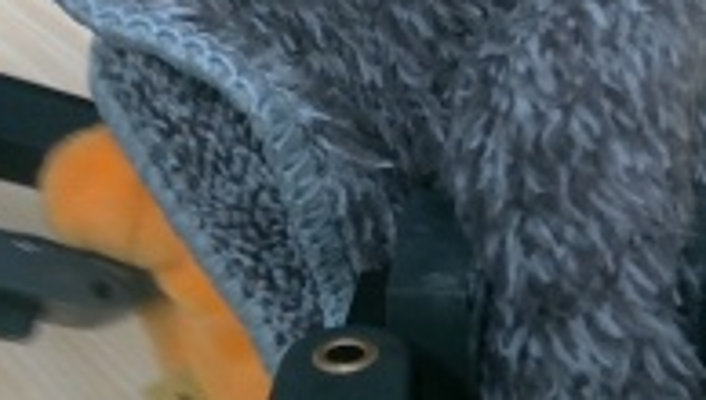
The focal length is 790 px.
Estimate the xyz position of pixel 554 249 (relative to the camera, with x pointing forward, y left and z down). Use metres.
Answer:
(0.075, -0.020, 0.005)

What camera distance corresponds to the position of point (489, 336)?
77mm

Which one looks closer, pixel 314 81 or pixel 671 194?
pixel 671 194

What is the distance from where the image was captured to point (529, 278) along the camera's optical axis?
0.075m

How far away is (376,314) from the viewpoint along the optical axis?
86 millimetres

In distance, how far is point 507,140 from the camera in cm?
8.0

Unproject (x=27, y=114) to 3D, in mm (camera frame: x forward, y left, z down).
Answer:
(153, 57, -16)

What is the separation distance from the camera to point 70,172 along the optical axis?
0.116 m

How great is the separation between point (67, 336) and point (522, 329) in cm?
16.8

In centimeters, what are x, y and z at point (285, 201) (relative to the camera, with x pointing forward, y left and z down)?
(10.0, 0.8, 0.0)

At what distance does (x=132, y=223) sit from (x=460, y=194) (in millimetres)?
56

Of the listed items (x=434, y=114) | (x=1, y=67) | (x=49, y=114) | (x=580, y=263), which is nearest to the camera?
(x=580, y=263)

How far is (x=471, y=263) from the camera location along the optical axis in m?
0.080

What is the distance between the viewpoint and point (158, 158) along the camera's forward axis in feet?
0.339

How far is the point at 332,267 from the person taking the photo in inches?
3.86

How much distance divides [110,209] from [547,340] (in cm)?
7.0

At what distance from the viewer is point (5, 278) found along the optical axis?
0.130 meters

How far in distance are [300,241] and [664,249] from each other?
44 mm

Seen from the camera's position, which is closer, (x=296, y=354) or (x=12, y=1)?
(x=296, y=354)

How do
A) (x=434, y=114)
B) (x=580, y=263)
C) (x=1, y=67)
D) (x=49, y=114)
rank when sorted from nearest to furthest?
(x=580, y=263) < (x=434, y=114) < (x=49, y=114) < (x=1, y=67)

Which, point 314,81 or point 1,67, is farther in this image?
point 1,67

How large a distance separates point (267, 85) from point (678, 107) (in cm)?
4.9

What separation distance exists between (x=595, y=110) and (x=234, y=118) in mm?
47
